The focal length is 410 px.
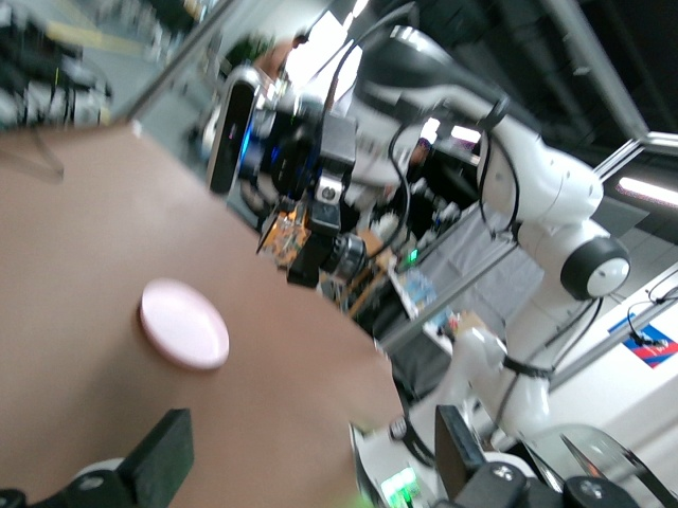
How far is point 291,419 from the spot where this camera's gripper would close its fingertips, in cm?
71.5

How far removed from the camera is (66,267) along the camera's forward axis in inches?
25.50

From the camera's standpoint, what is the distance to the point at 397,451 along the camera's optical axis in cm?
86.2

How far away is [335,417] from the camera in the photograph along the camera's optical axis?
3.165ft

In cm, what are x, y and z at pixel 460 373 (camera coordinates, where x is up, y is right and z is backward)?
(-24.0, 24.7, -85.6)

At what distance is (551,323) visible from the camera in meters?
0.689

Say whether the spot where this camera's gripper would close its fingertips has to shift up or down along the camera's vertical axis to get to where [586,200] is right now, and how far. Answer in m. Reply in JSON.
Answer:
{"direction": "up", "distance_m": 0.146}

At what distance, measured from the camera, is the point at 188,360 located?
0.689 metres

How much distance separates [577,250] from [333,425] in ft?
2.064

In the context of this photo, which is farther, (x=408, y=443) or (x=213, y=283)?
(x=213, y=283)

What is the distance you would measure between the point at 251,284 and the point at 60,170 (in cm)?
51.1

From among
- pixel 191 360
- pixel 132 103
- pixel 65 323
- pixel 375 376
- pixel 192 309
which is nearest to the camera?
pixel 65 323

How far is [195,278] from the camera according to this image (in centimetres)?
92.3

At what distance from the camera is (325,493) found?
744 mm

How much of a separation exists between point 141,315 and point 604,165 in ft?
4.804

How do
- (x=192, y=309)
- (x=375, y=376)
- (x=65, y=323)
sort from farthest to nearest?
(x=375, y=376) → (x=192, y=309) → (x=65, y=323)

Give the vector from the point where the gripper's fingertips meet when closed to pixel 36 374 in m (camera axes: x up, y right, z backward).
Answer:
(-0.078, -0.360, -0.328)

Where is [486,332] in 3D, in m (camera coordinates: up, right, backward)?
(-0.163, 0.317, -0.898)

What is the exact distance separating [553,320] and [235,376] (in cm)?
58.2

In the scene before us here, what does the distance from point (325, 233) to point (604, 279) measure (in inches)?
18.79

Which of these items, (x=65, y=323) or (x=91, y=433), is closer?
(x=91, y=433)

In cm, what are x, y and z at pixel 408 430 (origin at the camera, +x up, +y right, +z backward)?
(-36.2, 13.9, -86.2)

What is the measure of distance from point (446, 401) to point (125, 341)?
618 mm

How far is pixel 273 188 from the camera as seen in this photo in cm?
39.7

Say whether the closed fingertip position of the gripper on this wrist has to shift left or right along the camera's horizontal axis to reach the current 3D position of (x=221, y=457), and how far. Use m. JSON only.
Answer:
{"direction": "left", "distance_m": 0.173}

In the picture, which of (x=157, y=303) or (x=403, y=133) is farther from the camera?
(x=157, y=303)

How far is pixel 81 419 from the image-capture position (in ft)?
1.613
